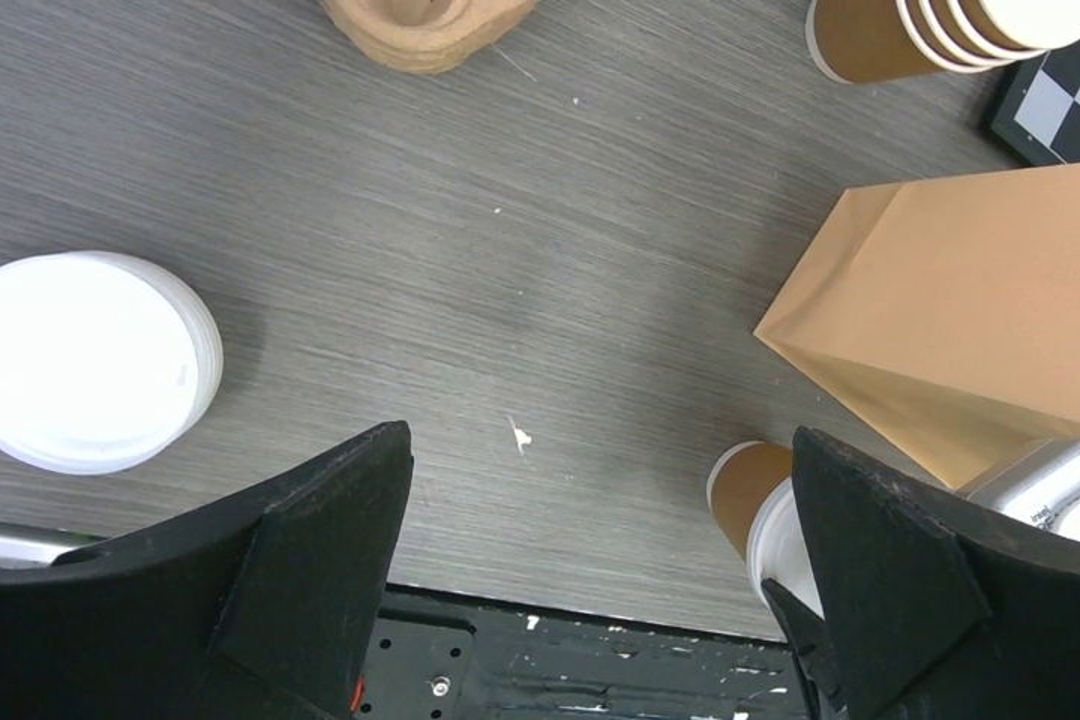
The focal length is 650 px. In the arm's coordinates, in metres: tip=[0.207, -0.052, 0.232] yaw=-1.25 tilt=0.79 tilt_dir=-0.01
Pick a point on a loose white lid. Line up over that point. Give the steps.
Loose white lid: at (87, 362)
Spot straight below the gripper: (476, 344)
Error right in the image ≈ -0.165 m
Error up in the image ≈ 0.002 m
Image right, in the arm's axes = (cos(yaw), sin(yaw)) = (cos(-1.25), sin(-1.25)) = (0.315, -0.949)
Image up, in the arm's axes = (-sin(yaw), cos(yaw)) = (0.949, 0.315)
Move = error right × image right + error up × image up = -0.165 × (0.315, -0.949) + 0.002 × (0.949, 0.315) = (-0.050, 0.157) m
New position = tip + move = (0.207, -0.052) + (-0.050, 0.157) = (0.157, 0.105) m
Length of the move = √((-0.050)² + 0.157²) = 0.165 m
Lined up before the move (within 0.02 m)? 0.165 ≥ 0.02, so no
